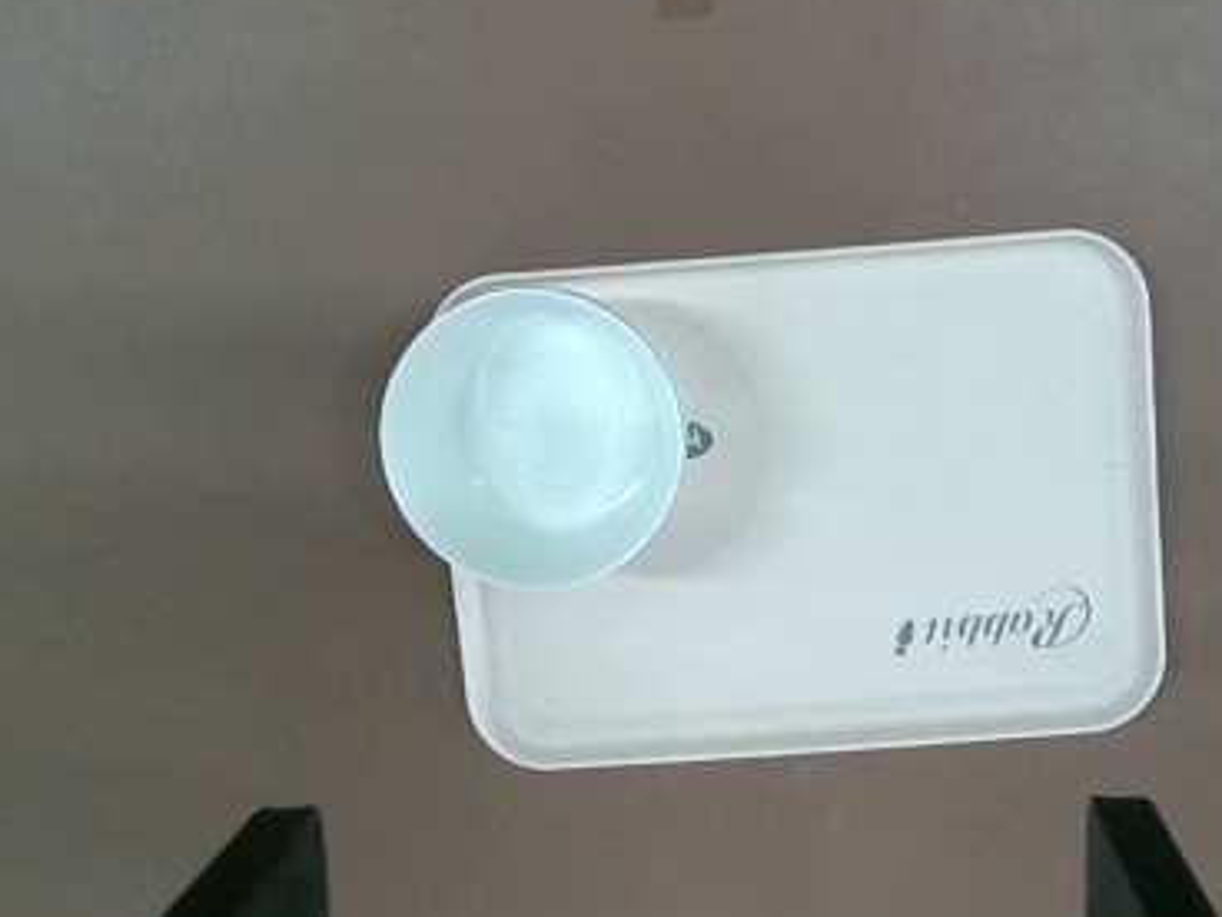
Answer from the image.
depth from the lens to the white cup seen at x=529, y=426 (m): 0.544
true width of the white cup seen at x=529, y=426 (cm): 11.9
